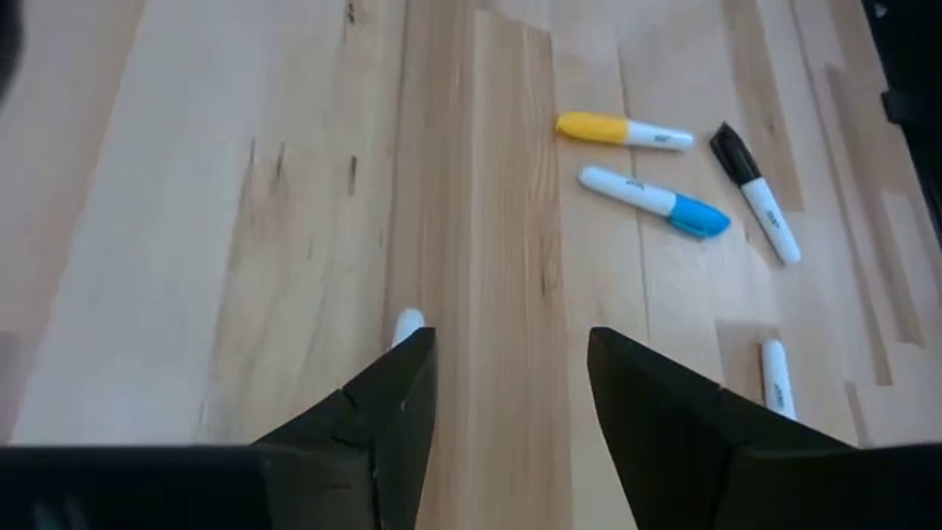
Question: Up or down in the image: which way must the white-capped marker near (776, 382) move to reach the yellow marker near (596, 127)?
Answer: Up

Question: Which direction, right or left, takes the gripper closer to the white-capped marker near (776, 382)?
Answer: Right

Question: Moving left or right — which one takes the gripper toward the yellow marker near (596, 127)?
Answer: Right

